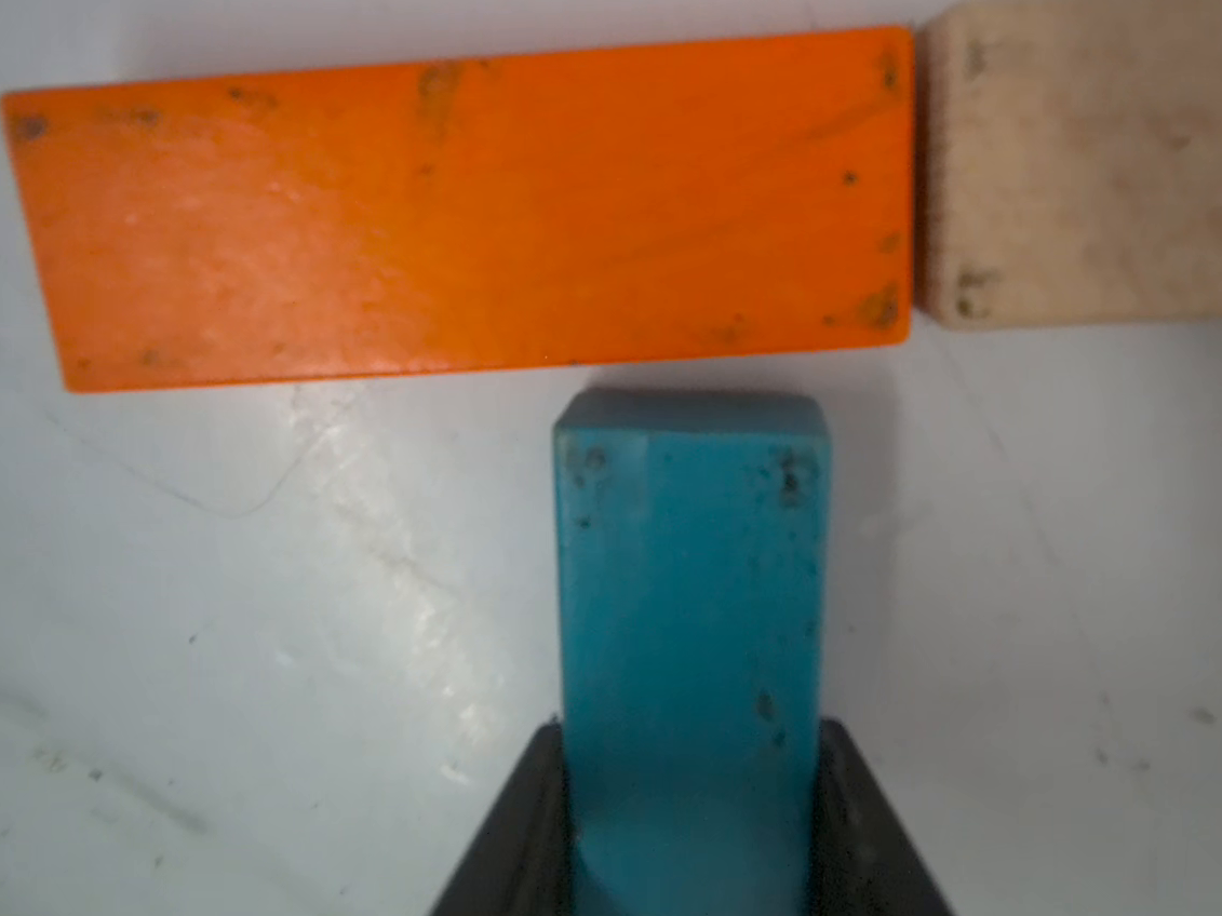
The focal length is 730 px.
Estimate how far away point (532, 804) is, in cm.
8.0
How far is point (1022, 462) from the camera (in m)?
0.090
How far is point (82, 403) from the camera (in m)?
0.090
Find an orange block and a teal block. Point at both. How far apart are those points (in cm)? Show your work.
Orange block: pixel (456, 209), depth ≈ 7.1 cm
Teal block: pixel (686, 613), depth ≈ 7.4 cm
Difference across the image ≈ 4.4 cm
Depth difference = 7.4 - 7.1 = 0.3 cm
Straight-line distance = √(difference across the image² + depth difference²) = √(4.4² + 0.3²) = 4.4 cm
